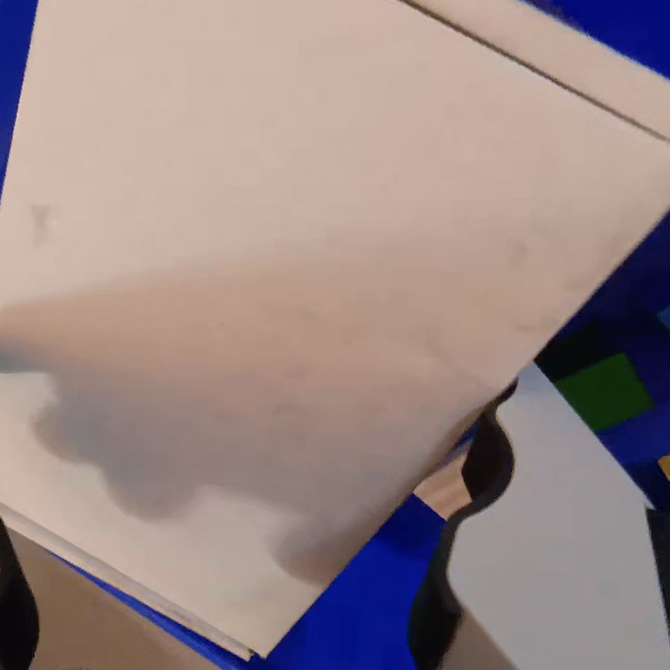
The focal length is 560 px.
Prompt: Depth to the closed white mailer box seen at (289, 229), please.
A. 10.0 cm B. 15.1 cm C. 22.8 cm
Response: A

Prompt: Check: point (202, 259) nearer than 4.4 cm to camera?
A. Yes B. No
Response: B

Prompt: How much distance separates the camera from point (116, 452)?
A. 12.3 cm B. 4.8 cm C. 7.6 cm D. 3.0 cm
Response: A

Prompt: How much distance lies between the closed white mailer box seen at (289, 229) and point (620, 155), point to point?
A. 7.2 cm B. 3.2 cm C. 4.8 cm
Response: C

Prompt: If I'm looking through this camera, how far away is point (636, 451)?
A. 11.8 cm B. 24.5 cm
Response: B

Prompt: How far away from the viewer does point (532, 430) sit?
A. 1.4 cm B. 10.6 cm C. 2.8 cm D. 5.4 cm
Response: B

